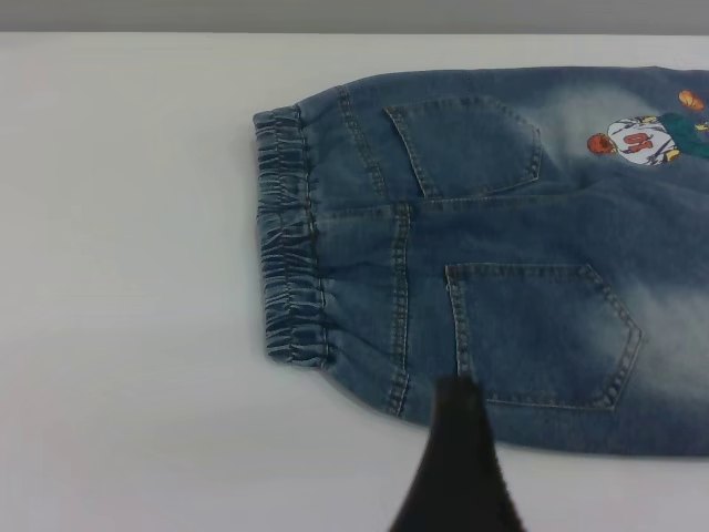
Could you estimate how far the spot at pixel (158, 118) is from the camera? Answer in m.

0.612 metres.

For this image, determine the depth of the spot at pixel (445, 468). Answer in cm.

9.3 centimetres.

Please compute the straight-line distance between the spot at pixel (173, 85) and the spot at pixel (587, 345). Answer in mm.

435 millimetres.

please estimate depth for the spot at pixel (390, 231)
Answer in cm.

53.4 centimetres.

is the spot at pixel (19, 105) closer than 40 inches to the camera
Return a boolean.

True

